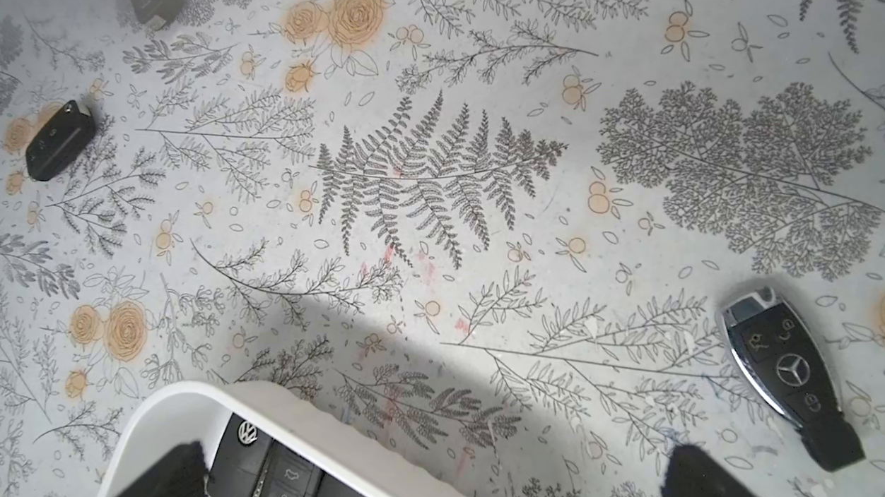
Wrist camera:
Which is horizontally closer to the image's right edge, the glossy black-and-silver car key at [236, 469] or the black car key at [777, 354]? The black car key
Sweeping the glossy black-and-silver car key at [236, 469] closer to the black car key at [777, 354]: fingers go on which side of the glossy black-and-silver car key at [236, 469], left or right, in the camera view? Left
